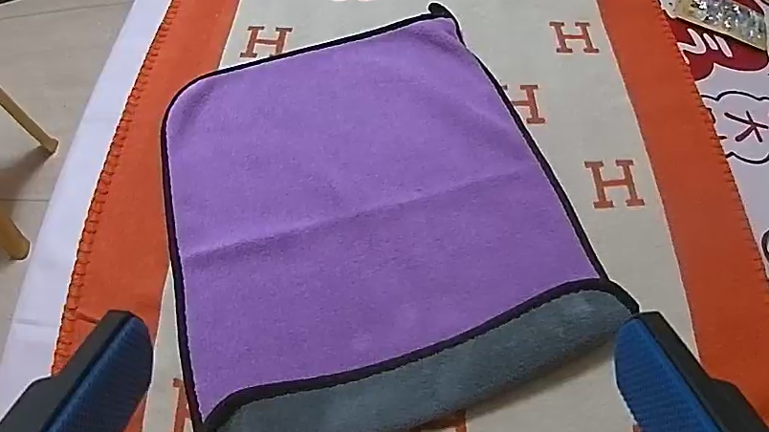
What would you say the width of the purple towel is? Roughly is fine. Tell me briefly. The purple towel: about 12 inches.
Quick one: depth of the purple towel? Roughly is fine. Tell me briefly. About 16 inches from the camera.
